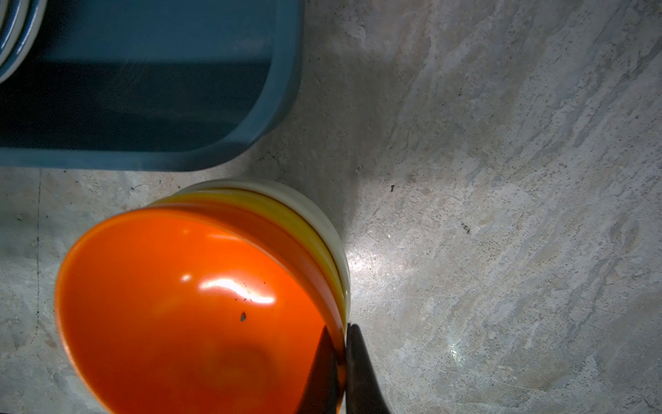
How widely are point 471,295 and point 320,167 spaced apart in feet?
0.482

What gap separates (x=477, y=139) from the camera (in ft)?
0.499

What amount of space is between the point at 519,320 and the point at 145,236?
0.251 meters

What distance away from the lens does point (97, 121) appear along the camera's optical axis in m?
0.161

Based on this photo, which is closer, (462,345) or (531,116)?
(531,116)

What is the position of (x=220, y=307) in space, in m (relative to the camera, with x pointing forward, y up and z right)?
(0.132, -0.055, -0.068)

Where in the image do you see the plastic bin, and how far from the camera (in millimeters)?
[143,107], 159 millimeters

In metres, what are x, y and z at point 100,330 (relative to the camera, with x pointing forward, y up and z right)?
(0.101, -0.052, -0.105)

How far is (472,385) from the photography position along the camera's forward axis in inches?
7.87

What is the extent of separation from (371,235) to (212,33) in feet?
0.532

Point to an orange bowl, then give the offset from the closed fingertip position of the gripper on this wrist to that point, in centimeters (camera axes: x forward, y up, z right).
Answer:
(179, 304), offset (2.9, 0.0, -8.4)

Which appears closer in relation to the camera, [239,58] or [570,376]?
[239,58]

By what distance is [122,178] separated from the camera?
0.586 feet

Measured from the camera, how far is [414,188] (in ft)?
0.533

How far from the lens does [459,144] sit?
0.153 meters

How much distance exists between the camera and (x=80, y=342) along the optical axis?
0.315 feet

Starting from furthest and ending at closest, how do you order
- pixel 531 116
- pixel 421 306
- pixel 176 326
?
1. pixel 421 306
2. pixel 531 116
3. pixel 176 326

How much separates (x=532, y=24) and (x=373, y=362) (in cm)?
25.0

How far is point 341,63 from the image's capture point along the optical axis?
0.480ft
